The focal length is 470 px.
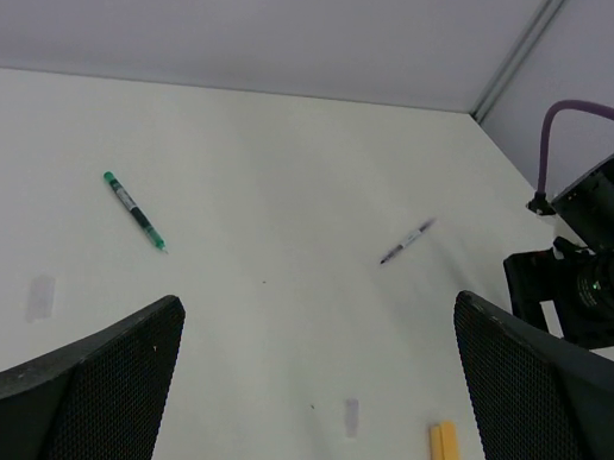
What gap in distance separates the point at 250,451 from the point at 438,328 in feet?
0.83

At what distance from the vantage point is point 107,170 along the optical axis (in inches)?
20.61

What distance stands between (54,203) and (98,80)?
24.2cm

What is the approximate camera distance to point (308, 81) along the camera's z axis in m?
0.80

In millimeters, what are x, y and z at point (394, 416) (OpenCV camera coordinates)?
(81, 172, 421)

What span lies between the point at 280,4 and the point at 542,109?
52.9 centimetres

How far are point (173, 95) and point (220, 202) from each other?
0.708 ft

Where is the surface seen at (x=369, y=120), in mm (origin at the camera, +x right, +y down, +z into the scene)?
(106, -186, 797)

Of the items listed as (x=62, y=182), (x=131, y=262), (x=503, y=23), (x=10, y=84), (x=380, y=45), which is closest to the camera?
(x=131, y=262)

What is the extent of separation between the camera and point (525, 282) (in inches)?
16.86

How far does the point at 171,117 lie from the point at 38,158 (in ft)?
0.59

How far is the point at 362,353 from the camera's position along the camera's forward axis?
45.8 cm

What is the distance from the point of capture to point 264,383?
0.41 meters

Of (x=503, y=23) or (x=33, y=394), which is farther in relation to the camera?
(x=503, y=23)

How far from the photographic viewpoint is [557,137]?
851mm

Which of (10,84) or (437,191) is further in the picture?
(437,191)

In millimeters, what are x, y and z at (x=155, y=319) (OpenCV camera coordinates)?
(-41, 24, 128)

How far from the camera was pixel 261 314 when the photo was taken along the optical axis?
0.45 m

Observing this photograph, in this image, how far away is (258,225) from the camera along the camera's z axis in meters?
0.54

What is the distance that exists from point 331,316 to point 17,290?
11.20 inches

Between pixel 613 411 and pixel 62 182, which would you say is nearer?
pixel 613 411

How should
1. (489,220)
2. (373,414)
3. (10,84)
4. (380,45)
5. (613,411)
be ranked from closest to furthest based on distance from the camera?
(613,411)
(373,414)
(10,84)
(489,220)
(380,45)

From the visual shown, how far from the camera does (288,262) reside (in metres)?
0.51
